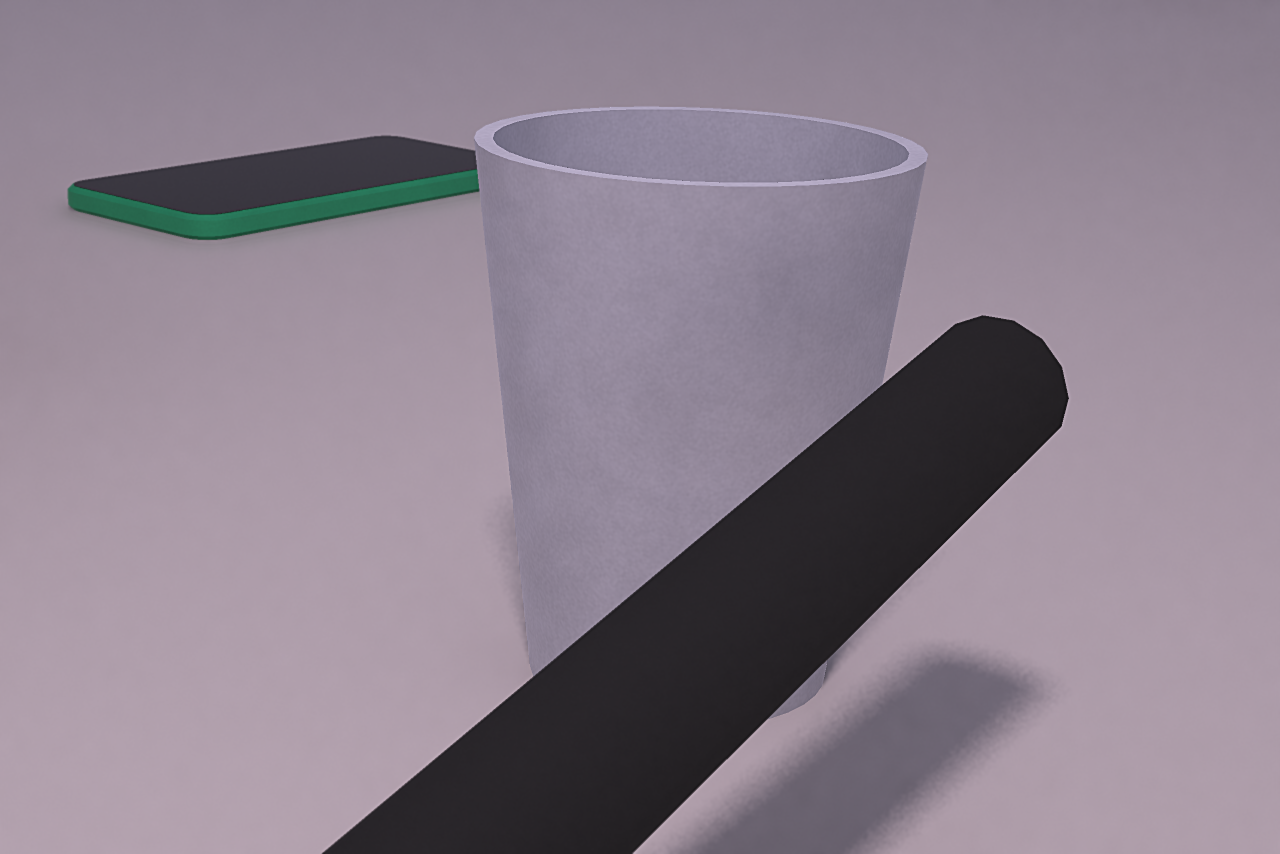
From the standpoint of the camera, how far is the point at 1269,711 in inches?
14.73

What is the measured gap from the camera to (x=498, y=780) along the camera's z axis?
22.4 centimetres

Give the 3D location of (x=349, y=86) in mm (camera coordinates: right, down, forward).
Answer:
(-132, -155, 1003)

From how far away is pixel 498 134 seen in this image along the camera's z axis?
0.361 m

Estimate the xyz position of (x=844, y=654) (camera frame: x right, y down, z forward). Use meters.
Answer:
(0.036, 0.040, 0.391)

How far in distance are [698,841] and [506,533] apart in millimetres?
133

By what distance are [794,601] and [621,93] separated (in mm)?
774

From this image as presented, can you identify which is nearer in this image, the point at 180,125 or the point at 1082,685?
the point at 1082,685

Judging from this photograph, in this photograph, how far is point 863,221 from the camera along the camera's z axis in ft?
1.095

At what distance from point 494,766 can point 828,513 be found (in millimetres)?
65

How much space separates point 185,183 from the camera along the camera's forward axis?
28.86 inches

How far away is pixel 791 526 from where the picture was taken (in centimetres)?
26.8

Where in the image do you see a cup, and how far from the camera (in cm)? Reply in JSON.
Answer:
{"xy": [676, 326], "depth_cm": 33.1}

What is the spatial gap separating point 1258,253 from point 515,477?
1.424 feet

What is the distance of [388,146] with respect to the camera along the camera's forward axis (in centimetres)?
81.3

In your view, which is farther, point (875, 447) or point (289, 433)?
point (289, 433)

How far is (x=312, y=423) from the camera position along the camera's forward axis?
0.511m
